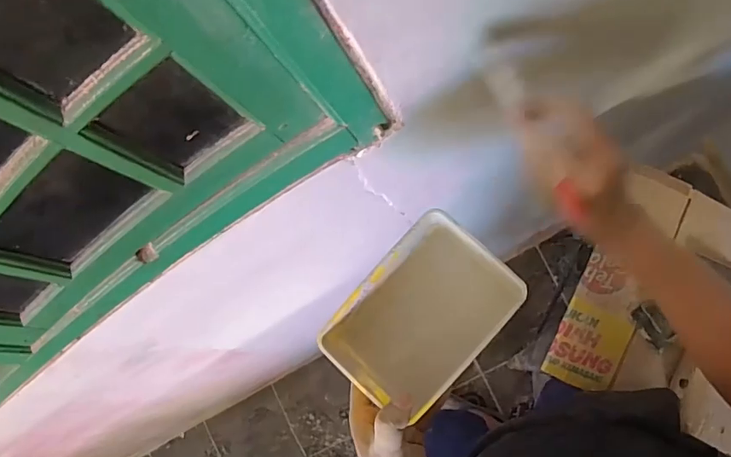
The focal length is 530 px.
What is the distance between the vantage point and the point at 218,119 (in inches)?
18.27

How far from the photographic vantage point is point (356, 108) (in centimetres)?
50.3

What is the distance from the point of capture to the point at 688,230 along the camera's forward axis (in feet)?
2.091

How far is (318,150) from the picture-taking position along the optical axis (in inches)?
21.39

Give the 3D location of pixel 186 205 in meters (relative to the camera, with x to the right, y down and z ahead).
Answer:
(-0.188, -0.027, 0.526)

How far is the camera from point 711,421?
0.565 meters

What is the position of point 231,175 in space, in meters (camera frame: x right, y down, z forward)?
(-0.136, -0.054, 0.520)

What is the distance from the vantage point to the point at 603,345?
2.103ft

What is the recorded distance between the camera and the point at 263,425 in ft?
5.134

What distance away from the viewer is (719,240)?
62.5 cm

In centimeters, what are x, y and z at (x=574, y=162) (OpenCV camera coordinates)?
(16.9, -5.6, 40.5)

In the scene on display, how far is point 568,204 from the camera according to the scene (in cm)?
41.1
